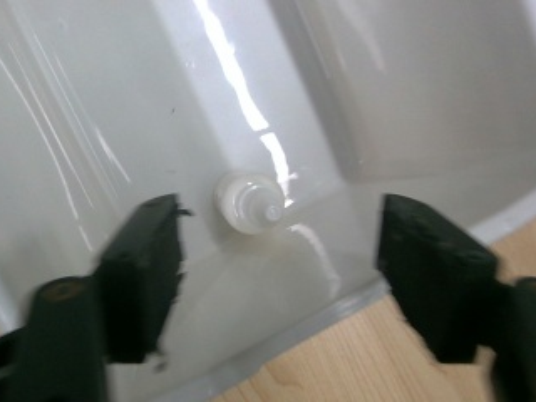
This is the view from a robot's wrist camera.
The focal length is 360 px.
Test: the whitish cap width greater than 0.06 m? nope
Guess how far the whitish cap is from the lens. 0.201 m
